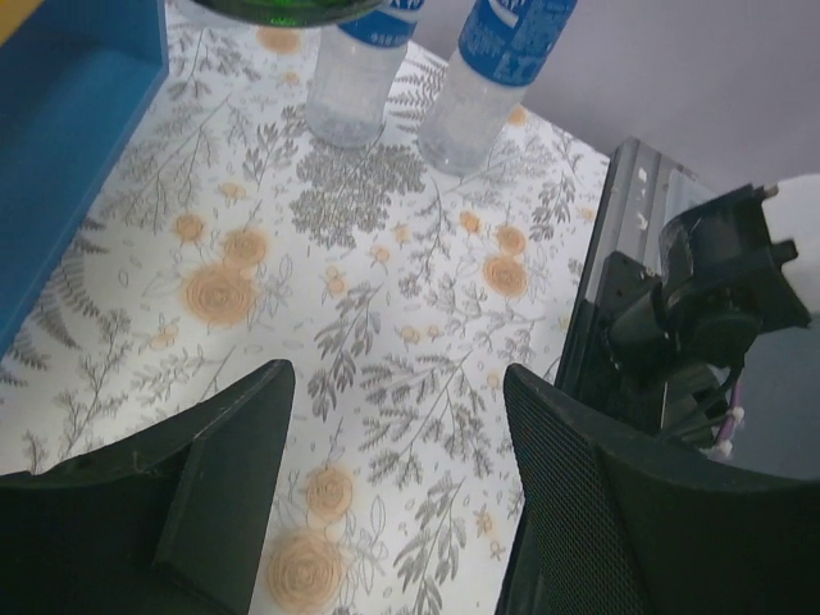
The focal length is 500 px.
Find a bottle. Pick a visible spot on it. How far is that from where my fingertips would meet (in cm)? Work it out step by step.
Where the fingertips would meet: at (395, 373), depth ~ 14.9 cm
Bottle: at (508, 37), depth ~ 34.2 cm
Forward = object depth - fingertip depth = 34.2 - 14.9 = 19.3 cm
Right of the fingertips ~ 7.5 cm
Down from the fingertips ~ -20.6 cm
Total distance = sqrt(forward**2 + right**2 + down**2) = sqrt(19.3**2 + 7.5**2 + (-20.6)**2) = 29.2 cm
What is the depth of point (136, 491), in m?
0.064
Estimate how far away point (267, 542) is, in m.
0.262
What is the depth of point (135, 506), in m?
0.063
